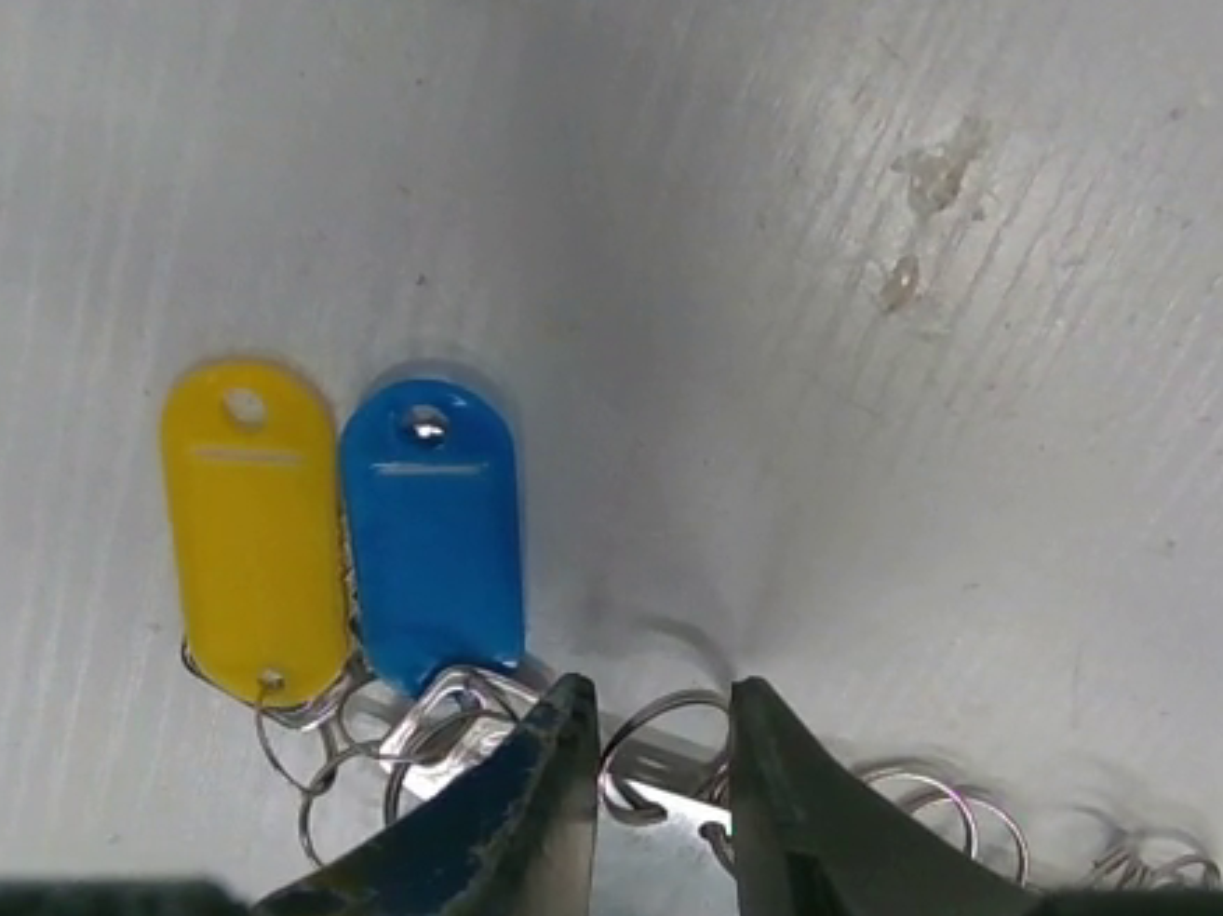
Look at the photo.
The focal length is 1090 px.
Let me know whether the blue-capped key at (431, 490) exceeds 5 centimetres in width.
no
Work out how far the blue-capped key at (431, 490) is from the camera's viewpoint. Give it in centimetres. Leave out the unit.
14.0
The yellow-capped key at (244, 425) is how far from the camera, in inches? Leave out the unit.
5.4
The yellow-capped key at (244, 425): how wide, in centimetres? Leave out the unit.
2.2
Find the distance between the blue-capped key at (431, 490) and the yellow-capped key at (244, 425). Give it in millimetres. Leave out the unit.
25
